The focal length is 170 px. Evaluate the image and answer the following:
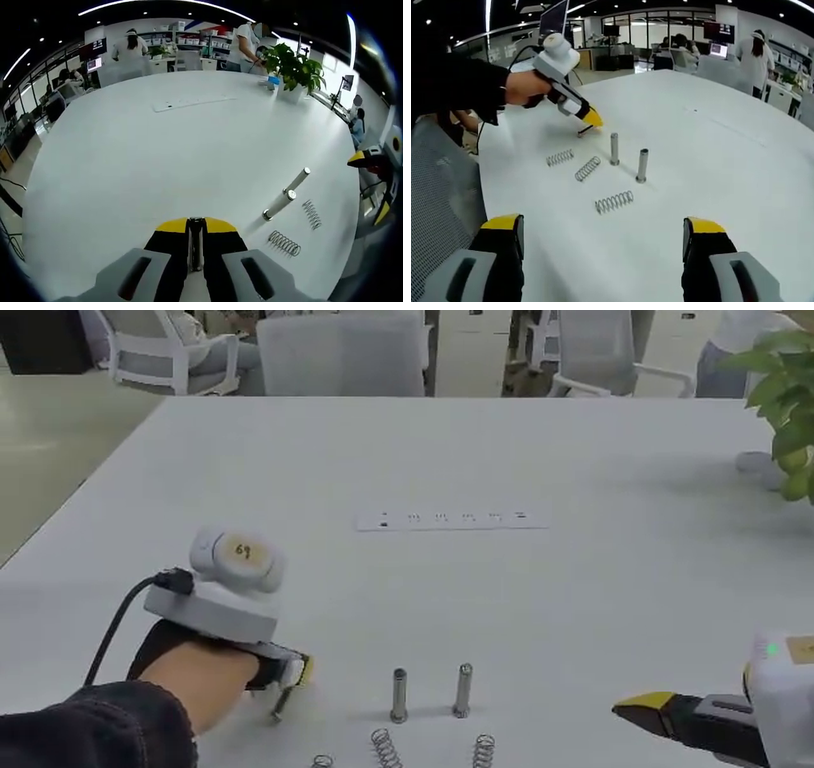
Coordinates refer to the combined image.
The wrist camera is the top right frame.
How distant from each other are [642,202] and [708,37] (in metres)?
3.462

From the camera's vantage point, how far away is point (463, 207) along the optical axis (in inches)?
7.82

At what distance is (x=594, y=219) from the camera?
0.213 m

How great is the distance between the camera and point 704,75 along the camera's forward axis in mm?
971

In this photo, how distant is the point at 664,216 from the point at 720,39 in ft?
10.979

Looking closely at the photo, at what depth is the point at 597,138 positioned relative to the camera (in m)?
0.369

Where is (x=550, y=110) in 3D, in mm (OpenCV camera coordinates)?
(-199, -131, 511)

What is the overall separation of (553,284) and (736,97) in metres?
0.945

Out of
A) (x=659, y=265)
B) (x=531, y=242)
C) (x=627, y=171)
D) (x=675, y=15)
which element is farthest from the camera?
(x=675, y=15)

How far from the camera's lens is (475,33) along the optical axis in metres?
3.186

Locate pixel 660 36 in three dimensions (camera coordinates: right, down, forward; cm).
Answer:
(173.9, -389.2, 467.7)

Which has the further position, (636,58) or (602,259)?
(636,58)

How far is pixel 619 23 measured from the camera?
16.272ft

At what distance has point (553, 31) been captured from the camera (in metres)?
0.520

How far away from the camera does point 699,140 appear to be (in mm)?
354

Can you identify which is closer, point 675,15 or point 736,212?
point 736,212

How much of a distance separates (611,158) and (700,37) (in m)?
5.999
